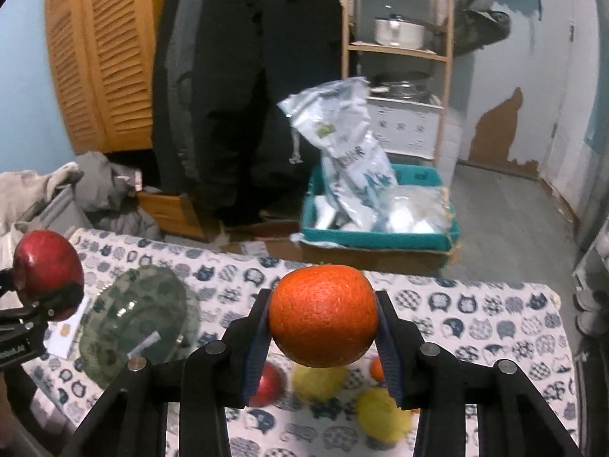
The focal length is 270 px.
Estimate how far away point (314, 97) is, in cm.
51.3
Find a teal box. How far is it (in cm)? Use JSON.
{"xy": [408, 173], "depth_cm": 72.6}
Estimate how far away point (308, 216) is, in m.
0.601
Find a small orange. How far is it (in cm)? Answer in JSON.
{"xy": [323, 309], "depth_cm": 8.9}
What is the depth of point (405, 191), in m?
0.565
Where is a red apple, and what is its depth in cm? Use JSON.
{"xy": [272, 388], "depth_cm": 27.1}
